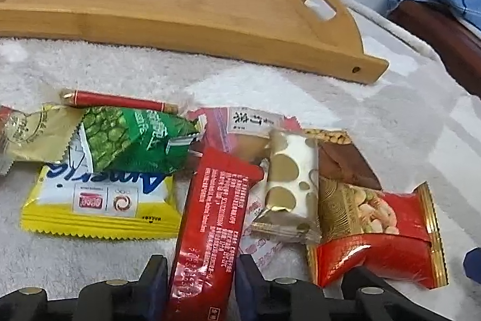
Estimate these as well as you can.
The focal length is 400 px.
the location of the green packet at (139, 141) relative to the dark red packet at (213, 220), in camera left/right, up/down, forward/back: 3.3 cm left, 3.4 cm up and 1.2 cm forward
With respect to the dark red packet at (213, 220), the yellow packet at (74, 201) is positioned to the left in the frame.
Along the image's vertical axis, the green packet at (139, 141) is displaced from the yellow packet at (74, 201) in this direction: up.
